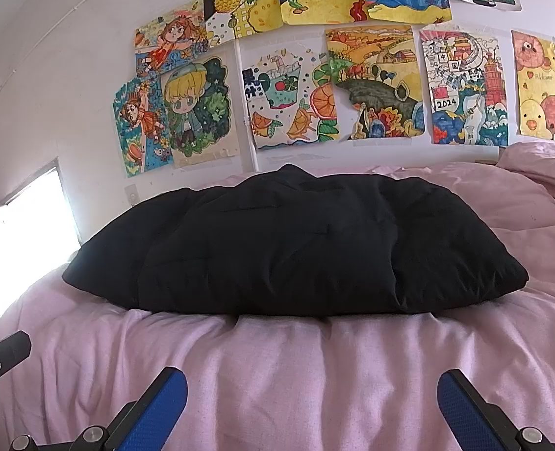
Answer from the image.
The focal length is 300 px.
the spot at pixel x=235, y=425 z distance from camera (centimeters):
14
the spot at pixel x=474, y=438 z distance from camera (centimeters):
6
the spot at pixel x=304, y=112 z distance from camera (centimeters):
80
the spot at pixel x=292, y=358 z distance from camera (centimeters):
18
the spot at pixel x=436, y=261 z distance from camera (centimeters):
20
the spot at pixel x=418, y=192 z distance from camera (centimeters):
26
